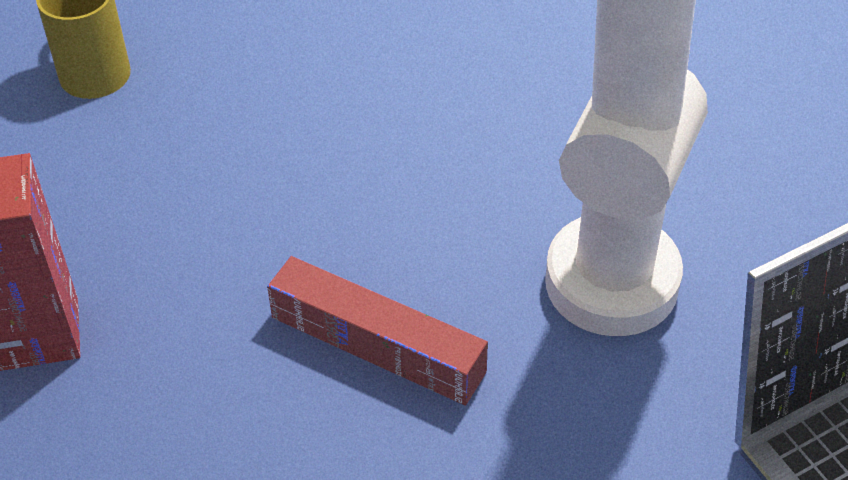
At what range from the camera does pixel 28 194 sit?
3.479ft

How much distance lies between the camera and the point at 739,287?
1235 mm

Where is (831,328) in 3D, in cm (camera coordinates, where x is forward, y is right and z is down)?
(108.5, 31.8, 6.9)

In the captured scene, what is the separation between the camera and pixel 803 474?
1100 mm

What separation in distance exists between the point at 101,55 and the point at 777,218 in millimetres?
665

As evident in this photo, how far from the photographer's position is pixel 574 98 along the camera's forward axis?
1.39 metres

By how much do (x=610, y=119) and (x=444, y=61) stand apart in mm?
411

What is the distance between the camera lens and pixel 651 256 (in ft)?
3.84

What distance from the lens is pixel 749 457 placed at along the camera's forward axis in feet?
3.65

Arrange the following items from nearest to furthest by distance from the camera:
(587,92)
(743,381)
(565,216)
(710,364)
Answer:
(743,381) → (710,364) → (565,216) → (587,92)

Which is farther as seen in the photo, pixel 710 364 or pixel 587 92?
pixel 587 92

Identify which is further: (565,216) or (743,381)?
(565,216)

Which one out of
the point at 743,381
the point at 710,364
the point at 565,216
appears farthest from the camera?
the point at 565,216

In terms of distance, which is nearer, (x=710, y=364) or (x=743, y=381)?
(x=743, y=381)

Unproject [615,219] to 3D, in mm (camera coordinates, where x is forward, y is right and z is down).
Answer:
(1120, 154, -16)

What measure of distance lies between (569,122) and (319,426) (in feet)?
1.37

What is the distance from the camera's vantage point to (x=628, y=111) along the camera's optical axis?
102.6cm

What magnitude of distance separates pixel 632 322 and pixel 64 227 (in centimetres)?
52.7

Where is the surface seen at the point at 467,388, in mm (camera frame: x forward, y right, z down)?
(1141, 36, 122)

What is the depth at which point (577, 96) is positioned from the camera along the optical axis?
1.39 meters

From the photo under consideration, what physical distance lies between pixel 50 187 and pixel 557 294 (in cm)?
49.3

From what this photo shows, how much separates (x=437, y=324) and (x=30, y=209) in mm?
338

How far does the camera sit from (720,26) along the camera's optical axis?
1.46 m
